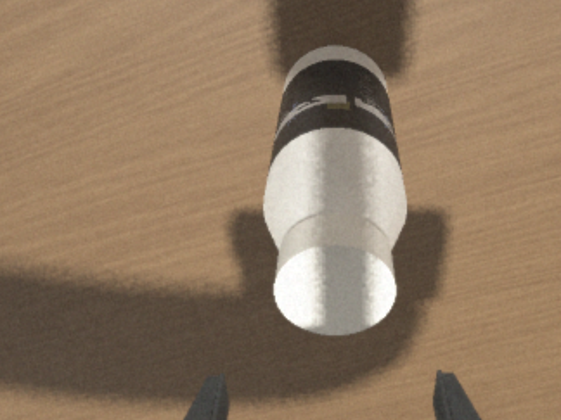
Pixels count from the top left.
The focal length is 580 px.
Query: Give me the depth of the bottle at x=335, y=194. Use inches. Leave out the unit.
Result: 5.9
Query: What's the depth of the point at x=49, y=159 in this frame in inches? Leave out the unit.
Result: 10.5
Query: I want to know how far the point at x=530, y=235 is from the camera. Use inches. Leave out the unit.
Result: 10.6
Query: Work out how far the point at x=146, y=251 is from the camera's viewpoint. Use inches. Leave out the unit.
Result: 11.5
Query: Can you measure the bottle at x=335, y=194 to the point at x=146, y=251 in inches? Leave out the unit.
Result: 6.5
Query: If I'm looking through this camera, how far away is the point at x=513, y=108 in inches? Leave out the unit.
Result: 9.3
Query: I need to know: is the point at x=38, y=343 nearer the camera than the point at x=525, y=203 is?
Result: No.
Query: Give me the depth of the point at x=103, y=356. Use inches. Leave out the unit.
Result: 13.3
